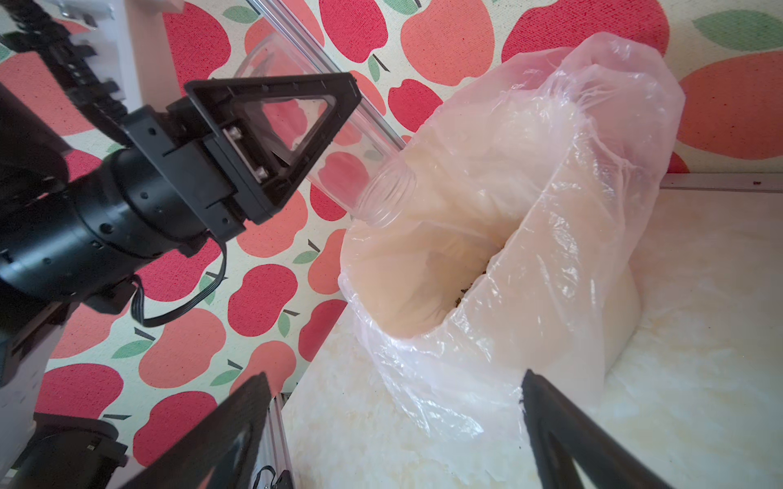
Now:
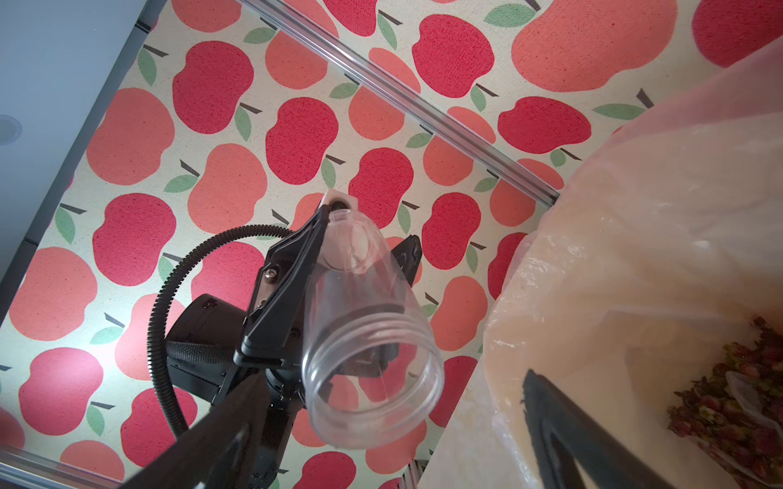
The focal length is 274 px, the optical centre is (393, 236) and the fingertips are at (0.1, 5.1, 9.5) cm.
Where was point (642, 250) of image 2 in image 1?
[452, 192]
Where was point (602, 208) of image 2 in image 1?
[431, 157]
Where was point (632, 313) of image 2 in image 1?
[441, 227]
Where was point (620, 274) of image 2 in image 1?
[439, 207]
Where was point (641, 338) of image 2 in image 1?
[446, 250]
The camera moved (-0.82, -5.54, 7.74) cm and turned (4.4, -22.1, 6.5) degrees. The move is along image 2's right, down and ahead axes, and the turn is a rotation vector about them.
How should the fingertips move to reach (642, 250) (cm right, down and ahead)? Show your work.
In image 1: (452, 192)
Lens distortion: small
With the camera's turn undone = (452, 192) rotated by (-4.4, 22.1, -6.5) degrees = (572, 194)
Parallax in x = 572 - 642 = -70 px
Pixels from centre = 572 - 393 = 179 px
Depth = (focal length × move right - pixels from centre × move ahead) / parallax = (274 × (-0.82) - 179 × 7.74) / (-70) = (-224.68 - 1385.46) / (-70) = -1610.14 / (-70) = 23.0 cm
Right of the camera = (x - centre x) × depth / focal length = (642 - 393) × 23.0 / 274 = 20.9 cm
Down from the camera = (y - centre y) × depth / focal length = (250 - 236) × 23.0 / 274 = 1.2 cm
Offset = (right, down, depth) - fingertips = (20.9, 1.2, 23.0) - (0.1, 5.1, 9.5) = (20.8, -3.9, 13.5) cm
Would closing now pinch that exact spot? no
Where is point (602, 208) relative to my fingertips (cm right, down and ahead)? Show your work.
In image 1: (431, 157)
Lens distortion: small
With the camera's turn undone = (431, 157) rotated by (-4.4, 22.1, -6.5) degrees = (539, 160)
Parallax in x = 539 - 602 = -63 px
Pixels from centre = 539 - 393 = 146 px
Depth = (focal length × move right - pixels from centre × move ahead) / parallax = (274 × (-0.82) - 146 × 7.74) / (-63) = (-224.68 - 1130.04) / (-63) = -1354.72 / (-63) = 21.5 cm
Right of the camera ≈ 16.4 cm
Down from the camera ≈ -2.0 cm
Offset = (right, down, depth) - fingertips = (16.4, -2.0, 21.5) - (0.1, 5.1, 9.5) = (16.3, -7.1, 12.0) cm
Would closing now pinch that exact spot? no
